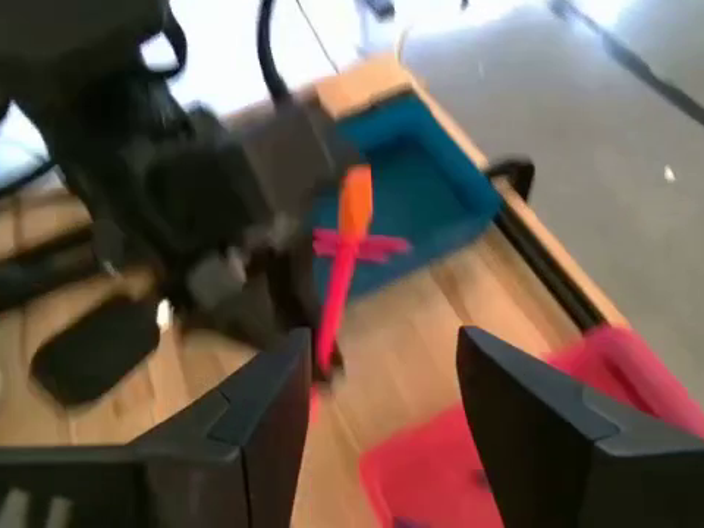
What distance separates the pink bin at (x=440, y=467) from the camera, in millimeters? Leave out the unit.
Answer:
416
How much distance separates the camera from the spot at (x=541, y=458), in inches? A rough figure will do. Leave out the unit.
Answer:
3
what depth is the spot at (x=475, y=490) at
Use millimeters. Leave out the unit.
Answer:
403
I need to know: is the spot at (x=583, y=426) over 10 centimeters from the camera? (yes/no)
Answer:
no
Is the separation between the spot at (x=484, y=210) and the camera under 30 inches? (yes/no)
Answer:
yes
